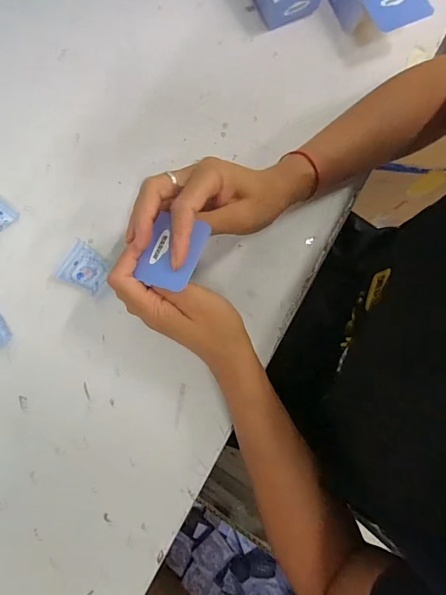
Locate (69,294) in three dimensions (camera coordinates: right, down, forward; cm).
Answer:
(-15.9, -0.3, 34.6)

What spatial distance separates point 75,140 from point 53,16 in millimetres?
172

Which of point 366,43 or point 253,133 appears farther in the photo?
point 366,43

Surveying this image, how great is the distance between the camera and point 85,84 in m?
0.40

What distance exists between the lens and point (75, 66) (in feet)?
1.30

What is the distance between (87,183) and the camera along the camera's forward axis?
0.37m

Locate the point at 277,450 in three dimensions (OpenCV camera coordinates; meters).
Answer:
(0.036, 0.116, 0.294)

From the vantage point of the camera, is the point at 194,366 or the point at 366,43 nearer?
the point at 194,366

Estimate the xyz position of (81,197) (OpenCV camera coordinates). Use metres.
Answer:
(-0.159, -0.108, 0.372)

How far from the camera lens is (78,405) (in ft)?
1.10

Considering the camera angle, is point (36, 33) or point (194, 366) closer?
point (194, 366)

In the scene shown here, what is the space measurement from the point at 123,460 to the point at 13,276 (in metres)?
0.21

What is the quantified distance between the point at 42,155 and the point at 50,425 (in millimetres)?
283

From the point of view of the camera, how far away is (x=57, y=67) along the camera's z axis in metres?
0.40

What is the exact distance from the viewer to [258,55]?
42.2cm

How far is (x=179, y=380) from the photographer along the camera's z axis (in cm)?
34.8

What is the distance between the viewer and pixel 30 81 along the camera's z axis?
0.39 meters

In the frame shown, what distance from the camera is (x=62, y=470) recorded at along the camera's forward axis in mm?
322

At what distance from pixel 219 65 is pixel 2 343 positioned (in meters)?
0.39

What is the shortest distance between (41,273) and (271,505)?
29.2cm

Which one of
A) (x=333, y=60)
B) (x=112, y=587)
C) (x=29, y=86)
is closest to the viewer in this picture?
(x=112, y=587)

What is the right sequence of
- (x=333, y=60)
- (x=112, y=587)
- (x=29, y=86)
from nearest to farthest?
(x=112, y=587) < (x=29, y=86) < (x=333, y=60)

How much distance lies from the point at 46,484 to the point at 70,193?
287 millimetres
